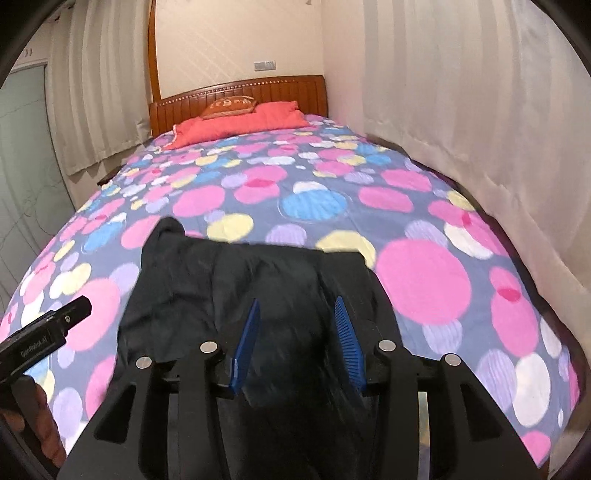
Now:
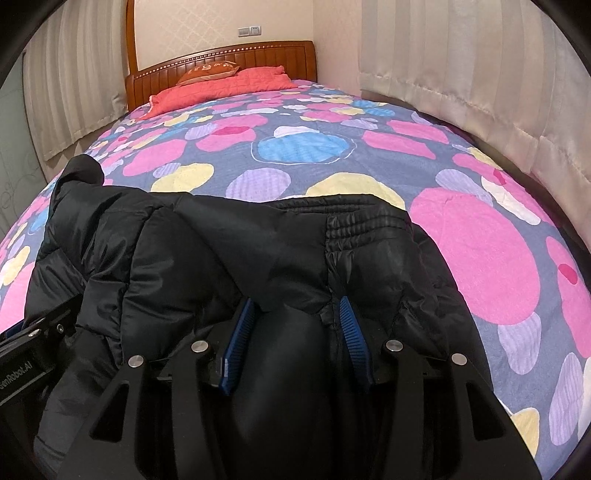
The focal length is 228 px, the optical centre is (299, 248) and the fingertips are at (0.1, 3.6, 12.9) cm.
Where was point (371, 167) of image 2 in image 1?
[359, 225]
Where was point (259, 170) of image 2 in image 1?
[285, 225]
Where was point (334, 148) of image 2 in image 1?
[336, 207]
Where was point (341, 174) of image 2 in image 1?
[338, 231]
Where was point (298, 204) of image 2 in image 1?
[309, 249]
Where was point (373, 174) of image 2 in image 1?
[360, 230]
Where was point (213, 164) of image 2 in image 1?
[251, 215]
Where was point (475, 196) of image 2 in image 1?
[432, 241]
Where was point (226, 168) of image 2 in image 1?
[261, 221]
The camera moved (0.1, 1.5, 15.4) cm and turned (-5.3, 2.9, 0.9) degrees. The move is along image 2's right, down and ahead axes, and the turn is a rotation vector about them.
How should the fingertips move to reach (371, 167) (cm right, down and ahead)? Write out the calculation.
Match in image 1: (359, 225)
Lens distortion: too large to triangulate
Depth by eye ≈ 25.9 cm
Right of the camera ≈ 8.8 cm
Down from the camera ≈ -9.9 cm
From the fingertips = (right, down, depth) - fingertips = (8.8, -9.9, 25.9) - (0.1, 3.6, 12.9) = (8.7, -13.5, 13.0) cm
Between the fingers? no
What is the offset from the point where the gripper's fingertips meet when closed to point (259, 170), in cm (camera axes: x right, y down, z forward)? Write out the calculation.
Match in image 1: (285, 225)
Lens distortion: too large to triangulate
Depth by eye ≈ 27.1 cm
Right of the camera ≈ -5.0 cm
Down from the camera ≈ -9.7 cm
From the fingertips = (right, down, depth) - fingertips = (-5.0, -9.7, 27.1) - (0.1, 3.6, 12.9) = (-5.1, -13.3, 14.2) cm
Between the fingers? no
